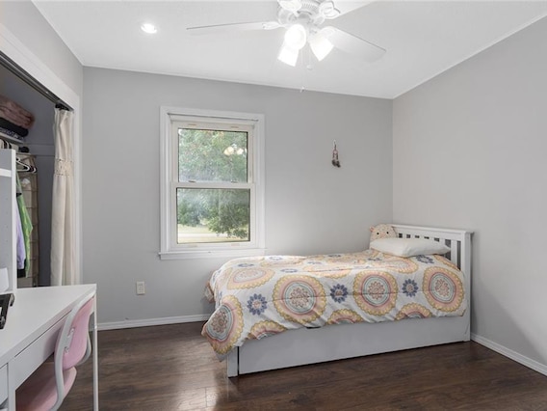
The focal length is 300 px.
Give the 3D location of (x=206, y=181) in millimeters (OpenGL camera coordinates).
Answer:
(-709, 249, -3220)

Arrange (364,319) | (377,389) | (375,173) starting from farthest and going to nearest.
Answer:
1. (375,173)
2. (364,319)
3. (377,389)

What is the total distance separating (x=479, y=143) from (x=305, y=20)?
183cm

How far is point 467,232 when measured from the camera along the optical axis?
261 centimetres

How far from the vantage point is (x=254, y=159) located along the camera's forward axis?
333 cm

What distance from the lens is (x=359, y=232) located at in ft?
11.8

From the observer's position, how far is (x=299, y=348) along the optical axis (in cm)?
218

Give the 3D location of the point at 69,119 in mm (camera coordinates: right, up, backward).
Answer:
(-1713, 724, -2573)

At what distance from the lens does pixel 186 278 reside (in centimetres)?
308

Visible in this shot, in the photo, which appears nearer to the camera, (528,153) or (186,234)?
(528,153)

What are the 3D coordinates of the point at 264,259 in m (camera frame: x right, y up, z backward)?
(-0.09, -0.52, -2.93)

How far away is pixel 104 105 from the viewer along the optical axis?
290 cm

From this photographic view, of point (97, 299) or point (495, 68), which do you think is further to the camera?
point (97, 299)

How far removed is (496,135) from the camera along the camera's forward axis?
243 cm

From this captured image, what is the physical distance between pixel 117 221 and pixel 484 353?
3369mm

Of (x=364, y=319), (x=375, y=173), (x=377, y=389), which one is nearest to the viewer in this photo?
(x=377, y=389)

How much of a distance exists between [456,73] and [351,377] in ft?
9.04

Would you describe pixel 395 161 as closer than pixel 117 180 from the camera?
No

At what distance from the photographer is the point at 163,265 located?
9.93ft

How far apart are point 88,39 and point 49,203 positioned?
1540mm

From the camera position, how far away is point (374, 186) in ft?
12.0

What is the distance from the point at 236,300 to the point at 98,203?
1763mm

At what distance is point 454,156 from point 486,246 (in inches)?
33.9
